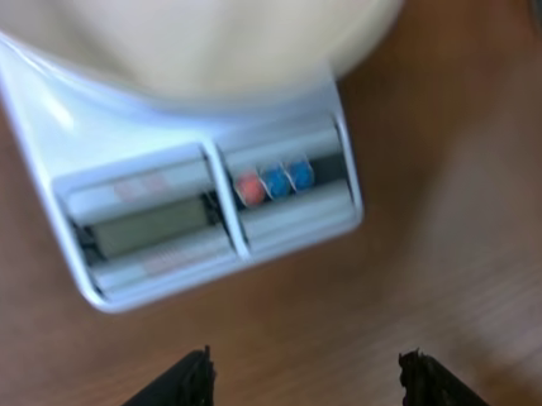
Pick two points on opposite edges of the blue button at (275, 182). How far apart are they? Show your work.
Actual size ~ 1.7 cm
Endpoints: (269, 167), (282, 196)
Size in the image = sqrt((282 - 269)**2 + (196 - 167)**2) = 32 px
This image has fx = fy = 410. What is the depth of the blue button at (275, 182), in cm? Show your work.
Distance = focal length * actual size / size in the image = 410 * 1.7 / 32 = 21.8 cm
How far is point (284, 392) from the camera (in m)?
0.245
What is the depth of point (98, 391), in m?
0.207
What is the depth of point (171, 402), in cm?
7.1
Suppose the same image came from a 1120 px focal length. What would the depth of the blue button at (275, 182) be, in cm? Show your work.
Distance = focal length * actual size / size in the image = 1120 * 1.7 / 32 = 59.5 cm
